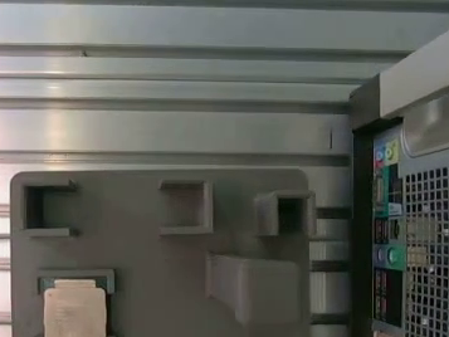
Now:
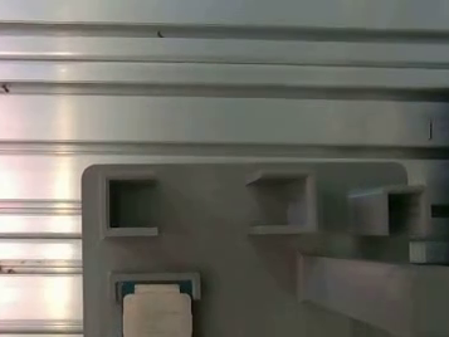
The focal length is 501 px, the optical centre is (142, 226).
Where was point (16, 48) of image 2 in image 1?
out of view
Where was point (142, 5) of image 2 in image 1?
[67, 27]
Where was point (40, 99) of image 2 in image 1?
out of view
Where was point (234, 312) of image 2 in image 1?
[148, 305]
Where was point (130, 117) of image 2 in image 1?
[55, 129]
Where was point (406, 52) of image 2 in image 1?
[308, 68]
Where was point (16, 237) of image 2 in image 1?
out of view
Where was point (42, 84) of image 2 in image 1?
out of view
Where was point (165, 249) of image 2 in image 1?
[85, 248]
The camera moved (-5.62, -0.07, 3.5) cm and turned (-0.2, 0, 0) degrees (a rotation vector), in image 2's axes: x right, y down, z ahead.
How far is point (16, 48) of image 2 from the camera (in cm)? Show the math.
Match in image 1: out of view, so can't triangulate
Depth ≈ 33.2 cm
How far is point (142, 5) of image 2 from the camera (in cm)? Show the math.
Match in image 1: (67, 27)
Lens distortion: small
Without the rotation = (67, 27) rotated by (0.2, 0, 0) degrees = (67, 25)
Parallax in x = 67 - 142 = -75 px
Pixels from centre = 67 - 142 = -75 px
Depth = (focal length * move right - pixels from centre * move ahead) / parallax = (501 * (-5.62) - (-75) * 3.5) / (-75) = (-2815.62 - (-262.5)) / (-75) = -2553.12 / (-75) = 34.0 cm
